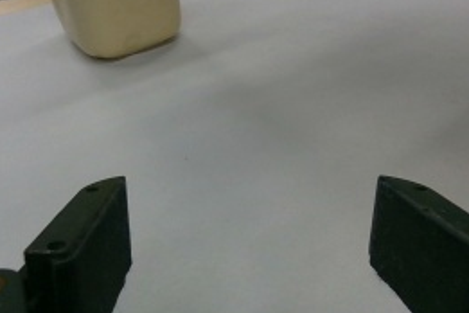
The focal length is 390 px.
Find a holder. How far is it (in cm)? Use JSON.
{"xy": [112, 4], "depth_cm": 26.3}
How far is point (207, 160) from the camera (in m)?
0.222
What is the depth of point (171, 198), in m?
0.203
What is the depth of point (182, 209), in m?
0.197
